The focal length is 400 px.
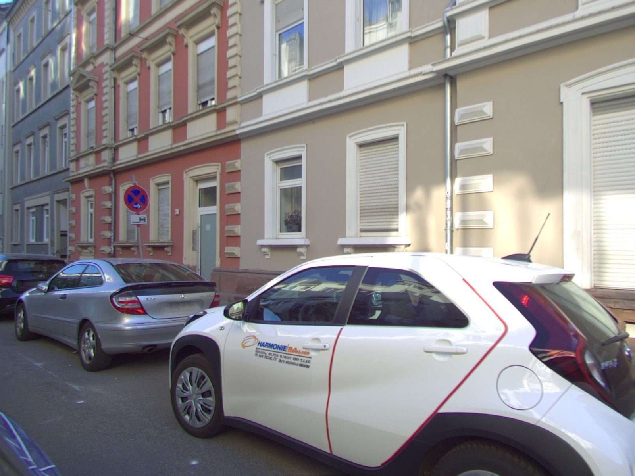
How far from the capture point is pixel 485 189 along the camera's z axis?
585cm

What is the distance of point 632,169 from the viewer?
490 cm

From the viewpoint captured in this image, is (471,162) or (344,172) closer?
(471,162)

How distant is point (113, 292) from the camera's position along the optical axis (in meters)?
4.92

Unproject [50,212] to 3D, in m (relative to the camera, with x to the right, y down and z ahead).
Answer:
(-12.81, -1.21, 19.40)

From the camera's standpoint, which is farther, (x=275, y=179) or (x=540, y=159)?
(x=275, y=179)

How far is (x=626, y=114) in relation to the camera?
16.2ft

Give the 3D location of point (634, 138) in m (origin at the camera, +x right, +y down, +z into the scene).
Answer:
(4.01, -1.23, 4.88)

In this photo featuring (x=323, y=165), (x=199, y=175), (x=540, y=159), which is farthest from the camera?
(x=199, y=175)

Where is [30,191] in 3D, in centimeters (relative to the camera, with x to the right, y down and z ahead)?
(-1528, -241, 2158)

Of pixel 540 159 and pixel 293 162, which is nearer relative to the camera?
pixel 540 159

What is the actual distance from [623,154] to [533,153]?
103 cm

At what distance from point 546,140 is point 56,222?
20.4 m

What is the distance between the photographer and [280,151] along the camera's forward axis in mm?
9034

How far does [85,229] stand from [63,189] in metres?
3.41

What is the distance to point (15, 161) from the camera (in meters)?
23.8

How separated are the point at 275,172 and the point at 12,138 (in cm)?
2348

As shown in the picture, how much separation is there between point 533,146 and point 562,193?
2.45ft

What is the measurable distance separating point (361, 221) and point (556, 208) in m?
3.43

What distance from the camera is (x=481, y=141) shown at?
5.80 meters

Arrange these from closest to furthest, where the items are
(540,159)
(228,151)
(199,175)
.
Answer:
(540,159), (228,151), (199,175)

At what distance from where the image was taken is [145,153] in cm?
1323

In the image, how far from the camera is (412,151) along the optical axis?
6851mm
